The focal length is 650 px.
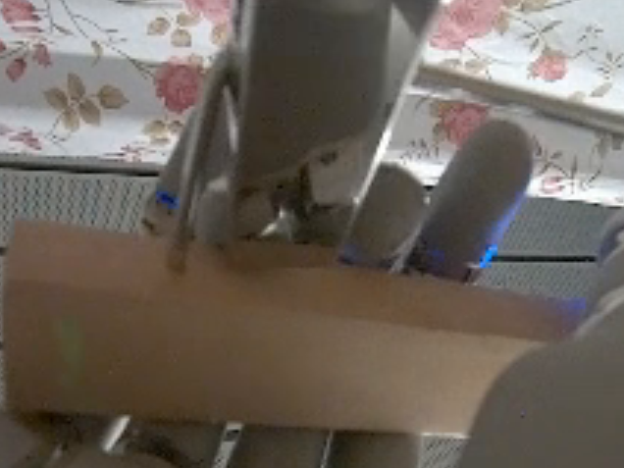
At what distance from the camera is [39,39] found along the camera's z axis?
57.6cm

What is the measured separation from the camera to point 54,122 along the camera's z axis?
2.055 ft

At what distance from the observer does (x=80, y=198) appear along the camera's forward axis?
1.467 metres

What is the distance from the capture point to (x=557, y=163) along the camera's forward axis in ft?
2.633

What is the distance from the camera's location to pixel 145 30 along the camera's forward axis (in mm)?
572

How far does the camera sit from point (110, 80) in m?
0.626

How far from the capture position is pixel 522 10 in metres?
0.610

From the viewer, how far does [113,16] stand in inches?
21.89
